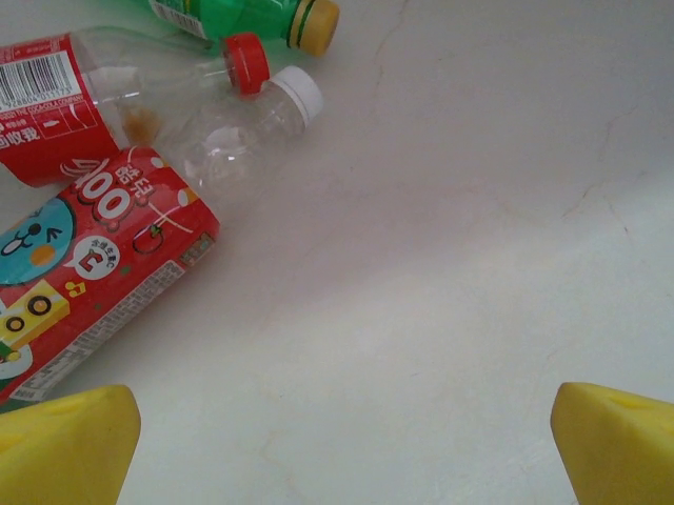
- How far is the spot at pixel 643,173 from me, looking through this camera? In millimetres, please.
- around 276 mm
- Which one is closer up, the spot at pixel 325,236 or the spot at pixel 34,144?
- the spot at pixel 34,144
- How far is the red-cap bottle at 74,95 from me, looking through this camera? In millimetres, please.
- around 174 mm
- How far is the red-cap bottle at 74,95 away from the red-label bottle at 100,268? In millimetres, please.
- around 77 mm
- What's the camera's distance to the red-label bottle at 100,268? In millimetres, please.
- around 161 mm
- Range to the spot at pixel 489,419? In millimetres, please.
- around 223 mm
